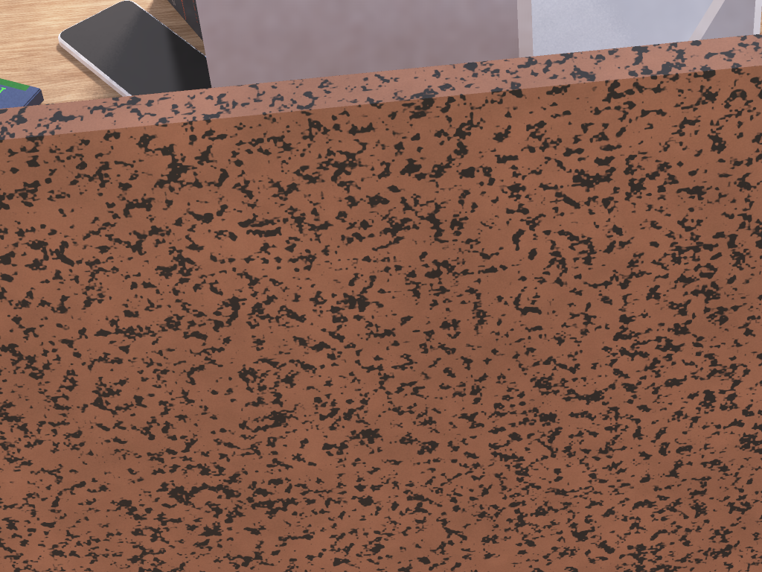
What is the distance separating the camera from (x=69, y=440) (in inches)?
33.97

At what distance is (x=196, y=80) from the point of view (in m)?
1.468

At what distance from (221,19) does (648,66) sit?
24.4 centimetres

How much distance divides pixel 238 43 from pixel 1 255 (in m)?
0.182

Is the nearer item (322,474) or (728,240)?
(728,240)

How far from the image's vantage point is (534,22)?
1090mm

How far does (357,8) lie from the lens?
0.850 metres

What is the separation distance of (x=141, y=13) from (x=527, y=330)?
31.23 inches

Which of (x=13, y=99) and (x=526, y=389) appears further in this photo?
(x=13, y=99)

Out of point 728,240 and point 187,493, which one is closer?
point 728,240

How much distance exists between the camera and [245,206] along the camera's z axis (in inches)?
30.32

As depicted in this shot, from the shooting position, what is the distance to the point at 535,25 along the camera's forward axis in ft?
3.571

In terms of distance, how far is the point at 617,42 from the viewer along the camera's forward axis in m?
1.070

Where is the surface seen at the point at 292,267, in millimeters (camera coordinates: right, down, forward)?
(-38, -8, 795)

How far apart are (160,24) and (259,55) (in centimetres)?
64.3

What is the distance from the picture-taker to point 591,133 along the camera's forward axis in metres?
0.753

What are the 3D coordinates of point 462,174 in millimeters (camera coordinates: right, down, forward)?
(33, -45, 764)
